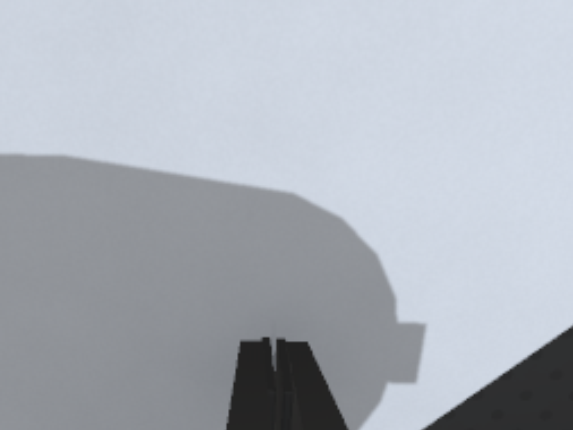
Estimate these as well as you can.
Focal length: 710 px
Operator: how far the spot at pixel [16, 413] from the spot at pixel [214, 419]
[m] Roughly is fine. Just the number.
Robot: 0.04
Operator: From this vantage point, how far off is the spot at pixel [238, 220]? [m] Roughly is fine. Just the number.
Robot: 0.12
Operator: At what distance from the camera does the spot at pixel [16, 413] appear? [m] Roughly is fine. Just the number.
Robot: 0.13
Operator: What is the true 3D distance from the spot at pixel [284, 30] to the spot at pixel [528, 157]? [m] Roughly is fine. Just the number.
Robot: 0.04
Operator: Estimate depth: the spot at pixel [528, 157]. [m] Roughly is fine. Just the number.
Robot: 0.12
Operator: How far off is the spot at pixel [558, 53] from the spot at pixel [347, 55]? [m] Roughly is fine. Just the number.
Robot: 0.03
